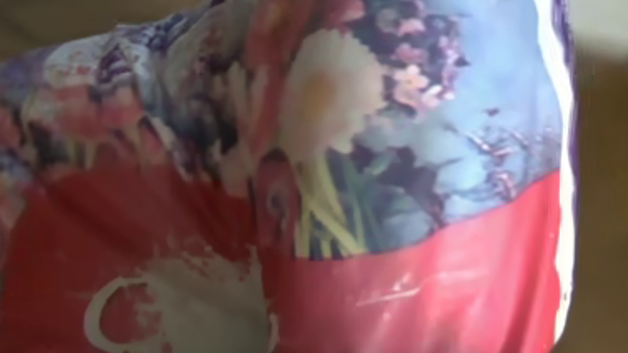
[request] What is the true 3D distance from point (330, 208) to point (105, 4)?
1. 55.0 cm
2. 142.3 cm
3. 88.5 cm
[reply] 1.
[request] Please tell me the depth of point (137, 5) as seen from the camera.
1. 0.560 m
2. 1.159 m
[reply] 1.
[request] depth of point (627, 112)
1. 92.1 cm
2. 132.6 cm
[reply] 1.
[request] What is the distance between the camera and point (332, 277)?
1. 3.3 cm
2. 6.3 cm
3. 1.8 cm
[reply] 2.
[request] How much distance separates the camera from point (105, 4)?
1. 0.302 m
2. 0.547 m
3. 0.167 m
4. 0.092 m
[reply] 2.
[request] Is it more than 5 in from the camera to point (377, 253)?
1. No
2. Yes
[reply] 1.
